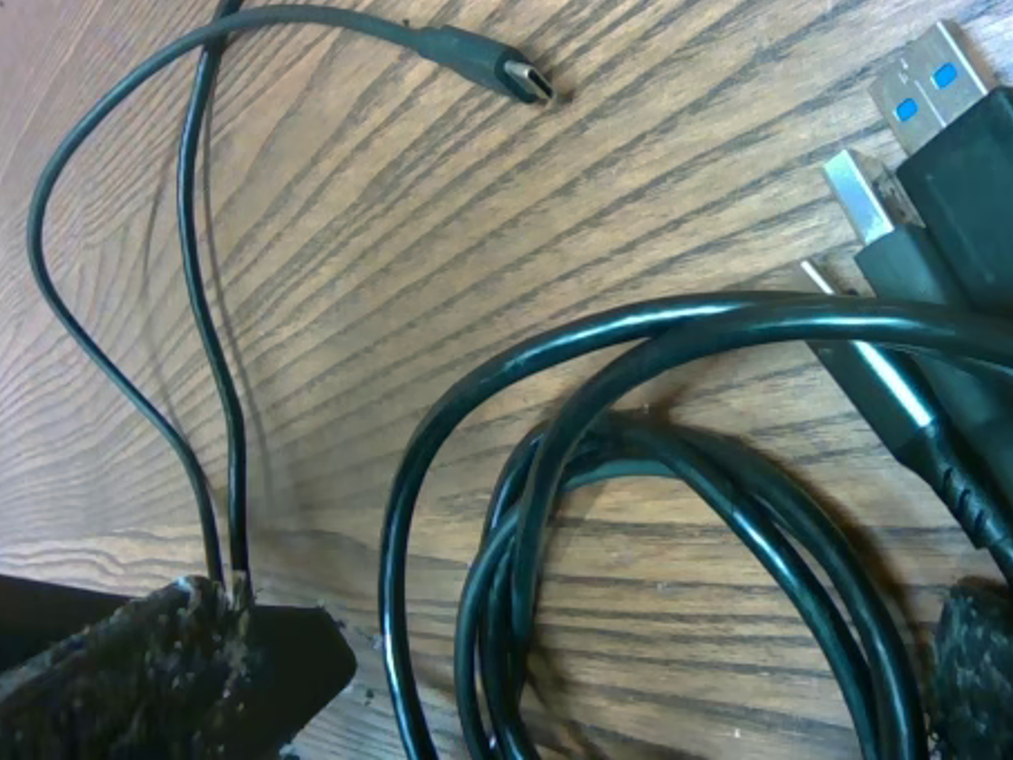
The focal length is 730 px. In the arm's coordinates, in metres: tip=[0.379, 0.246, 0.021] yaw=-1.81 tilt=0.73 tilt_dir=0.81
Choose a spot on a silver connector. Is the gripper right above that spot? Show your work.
Silver connector: at (938, 79)
Going straight down, the gripper lands at: (716, 548)
Gap right in the picture ≈ 0.032 m
Gap up in the picture ≈ 0.071 m
Picture right, in the arm's axes = (cos(yaw), sin(yaw)) = (cos(-1.81), sin(-1.81)) = (-0.237, -0.972)
Picture up, in the arm's axes = (-sin(yaw), cos(yaw)) = (0.972, -0.237)
Move = gap right × picture right + gap up × picture up = 0.032 × (-0.237, -0.972) + 0.071 × (0.972, -0.237) = (0.061, -0.048) m
New position = tip + move = (0.379, 0.246) + (0.061, -0.048) = (0.440, 0.198) m
Length of the move = √(0.061² + (-0.048)²) = 0.078 m
Lined up (within 0.02 m)? 0.078 ≥ 0.02, so no
